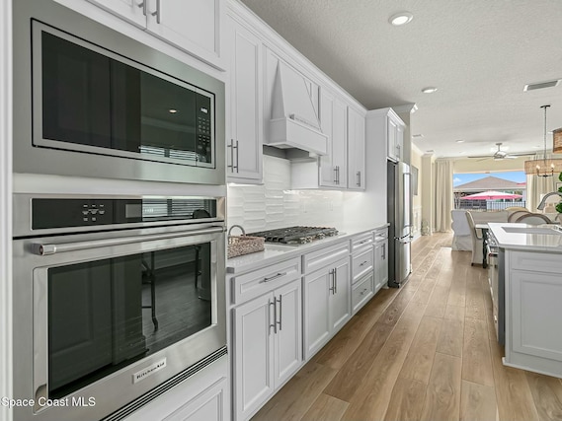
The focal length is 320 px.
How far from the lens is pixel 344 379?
2.17m

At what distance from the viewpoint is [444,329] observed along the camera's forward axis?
2.97 meters

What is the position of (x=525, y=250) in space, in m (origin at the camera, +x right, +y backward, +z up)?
(1.70, -2.23, -0.28)

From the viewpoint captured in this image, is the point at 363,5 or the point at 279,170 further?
the point at 279,170

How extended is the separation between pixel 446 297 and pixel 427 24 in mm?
3027

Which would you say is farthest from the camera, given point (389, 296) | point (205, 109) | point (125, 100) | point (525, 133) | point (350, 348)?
point (525, 133)

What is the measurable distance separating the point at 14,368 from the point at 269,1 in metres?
2.59

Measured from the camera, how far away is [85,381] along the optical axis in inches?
34.7

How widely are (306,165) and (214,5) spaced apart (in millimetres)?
1892

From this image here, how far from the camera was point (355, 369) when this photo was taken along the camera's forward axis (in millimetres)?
2291

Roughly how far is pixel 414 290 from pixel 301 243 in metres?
2.58

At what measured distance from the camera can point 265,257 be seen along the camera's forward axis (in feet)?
5.98

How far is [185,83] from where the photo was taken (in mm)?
1195

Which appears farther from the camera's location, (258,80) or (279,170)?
(279,170)

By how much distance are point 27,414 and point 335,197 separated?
3.80 m

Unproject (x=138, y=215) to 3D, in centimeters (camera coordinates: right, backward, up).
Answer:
(-46, -102, -2)

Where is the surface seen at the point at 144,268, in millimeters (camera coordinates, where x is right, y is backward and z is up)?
(-448, -1040, -191)

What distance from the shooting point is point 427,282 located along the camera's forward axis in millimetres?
4614

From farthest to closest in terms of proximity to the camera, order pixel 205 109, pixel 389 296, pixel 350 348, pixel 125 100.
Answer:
pixel 389 296
pixel 350 348
pixel 205 109
pixel 125 100

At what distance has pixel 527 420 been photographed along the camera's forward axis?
1759mm

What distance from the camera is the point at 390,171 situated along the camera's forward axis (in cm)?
426

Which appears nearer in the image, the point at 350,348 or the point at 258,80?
the point at 258,80

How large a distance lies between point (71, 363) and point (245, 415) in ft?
3.61
